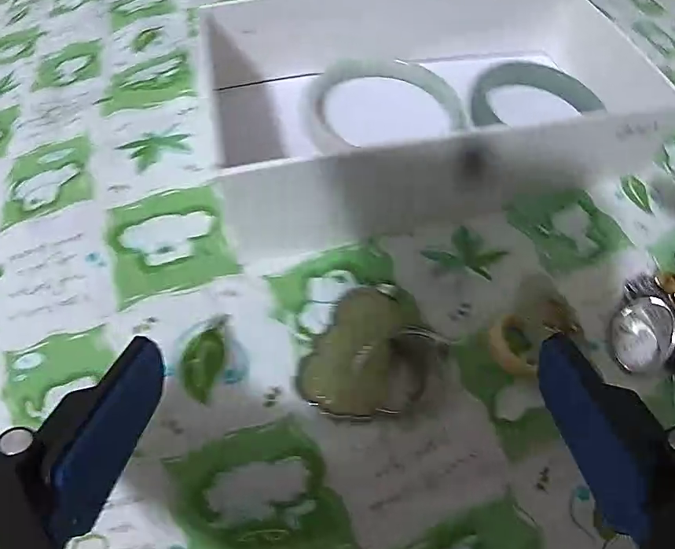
Give the depth of the spot at pixel (71, 186) relative to the camera. In inches, please. Round it. Just the number.
7
camera to the spot at pixel (409, 260) distance pls
In inches, please. Round it. Just the number.
6
Tell me how far into the scene the spot at pixel (91, 285) sits, measured from the camera. In inches, please. Round it. Just the number.
6
distance camera the spot at pixel (559, 214)
In inches, please. Round it. Just the number.
7
Of the spot at pixel (228, 351) and the spot at pixel (149, 138), which sits deeper in the scene?
spot at pixel (149, 138)
